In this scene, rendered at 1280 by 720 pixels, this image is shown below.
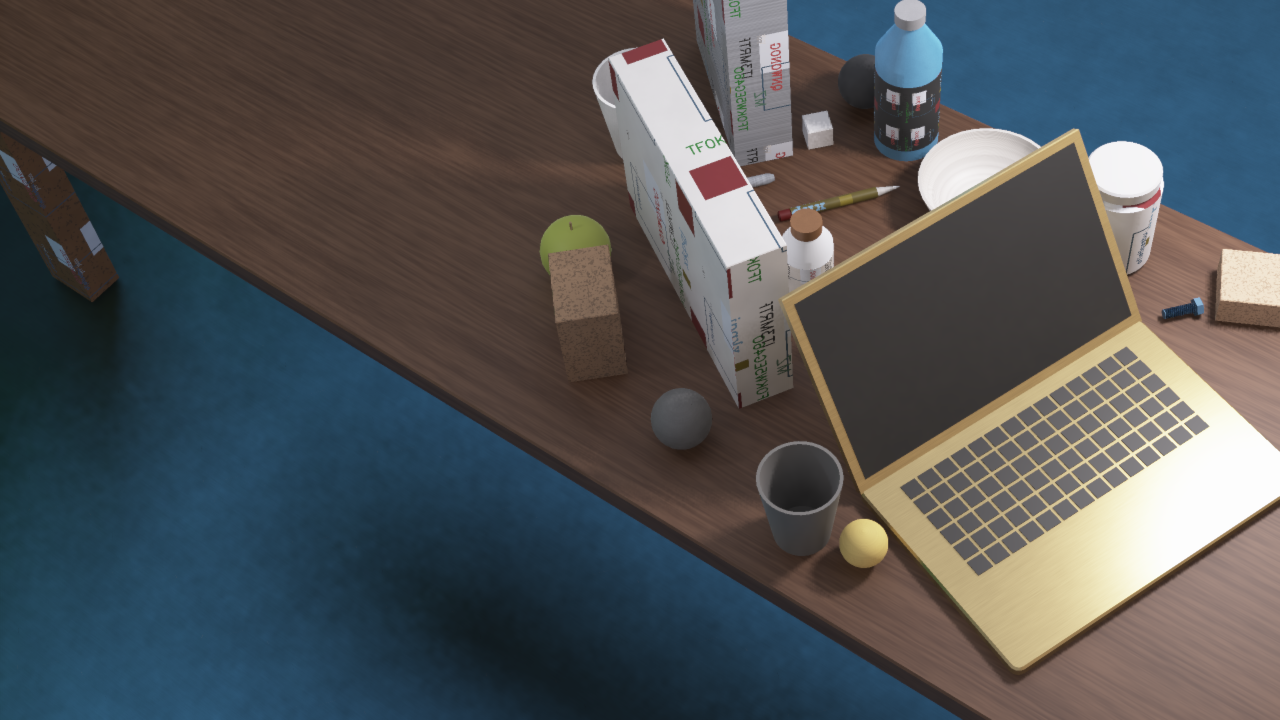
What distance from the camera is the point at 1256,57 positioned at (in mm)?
2930

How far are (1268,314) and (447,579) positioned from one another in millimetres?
1203

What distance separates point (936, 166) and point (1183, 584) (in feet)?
1.644

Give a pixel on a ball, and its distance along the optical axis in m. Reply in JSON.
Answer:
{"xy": [681, 418], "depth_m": 1.681}

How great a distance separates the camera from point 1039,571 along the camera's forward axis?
1.601m

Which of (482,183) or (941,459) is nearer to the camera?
(941,459)

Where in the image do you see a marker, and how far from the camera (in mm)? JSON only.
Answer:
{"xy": [837, 201], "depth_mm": 1868}

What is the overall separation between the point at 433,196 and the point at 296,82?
24.5cm

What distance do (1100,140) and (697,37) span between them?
106.2 centimetres

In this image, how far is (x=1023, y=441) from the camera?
167.8 centimetres

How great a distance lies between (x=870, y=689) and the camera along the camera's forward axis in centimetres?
235.8

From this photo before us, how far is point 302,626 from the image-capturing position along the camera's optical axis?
2.489 meters

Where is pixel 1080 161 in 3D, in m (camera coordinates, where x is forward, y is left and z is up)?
(1.681, -0.400, 0.180)

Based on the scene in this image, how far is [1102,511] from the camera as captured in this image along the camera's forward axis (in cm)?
163.0

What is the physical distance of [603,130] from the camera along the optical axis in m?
1.969

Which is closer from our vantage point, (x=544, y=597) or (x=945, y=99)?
(x=544, y=597)

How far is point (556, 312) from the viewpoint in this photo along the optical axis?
170.8 cm

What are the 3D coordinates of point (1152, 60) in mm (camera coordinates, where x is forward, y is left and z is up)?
(2947, -816, 477)

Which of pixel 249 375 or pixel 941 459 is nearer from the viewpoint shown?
pixel 941 459
